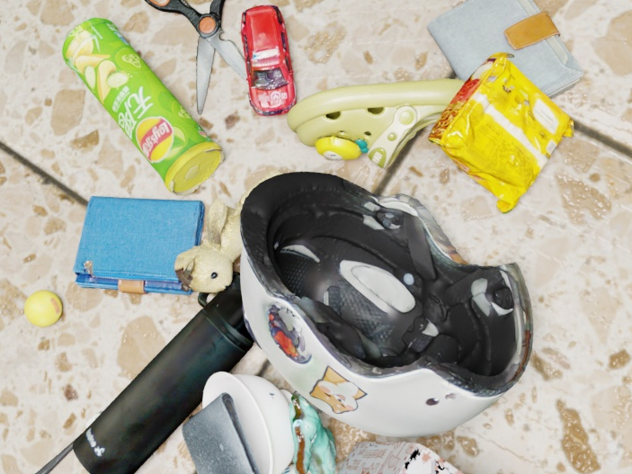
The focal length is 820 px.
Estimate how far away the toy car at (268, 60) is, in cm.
88.0
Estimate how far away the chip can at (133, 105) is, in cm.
90.2
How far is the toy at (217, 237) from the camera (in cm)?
83.4
